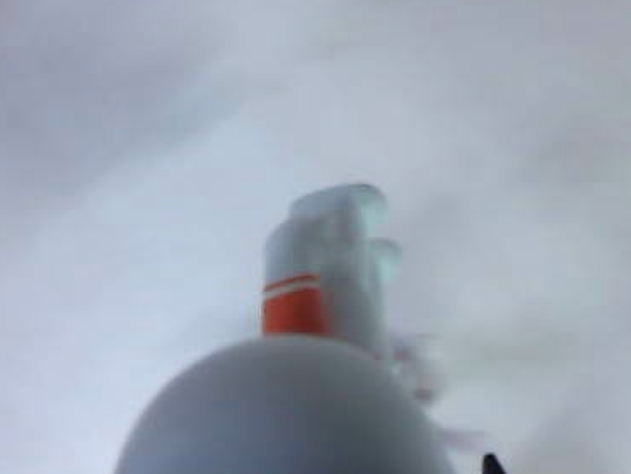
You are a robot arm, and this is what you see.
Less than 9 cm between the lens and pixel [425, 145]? No.
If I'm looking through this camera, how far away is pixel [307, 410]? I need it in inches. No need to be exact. 3
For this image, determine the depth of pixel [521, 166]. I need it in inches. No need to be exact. 8
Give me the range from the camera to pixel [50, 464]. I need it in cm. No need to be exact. 23
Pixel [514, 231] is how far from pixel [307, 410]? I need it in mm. 146
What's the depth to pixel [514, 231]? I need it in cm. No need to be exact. 21
